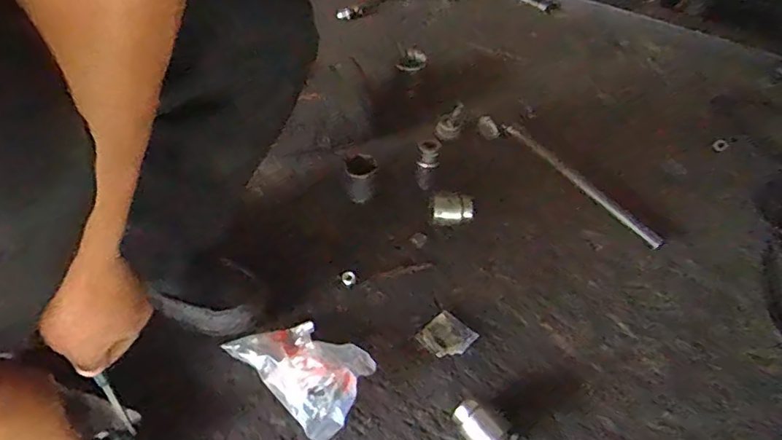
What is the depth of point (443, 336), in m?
0.686
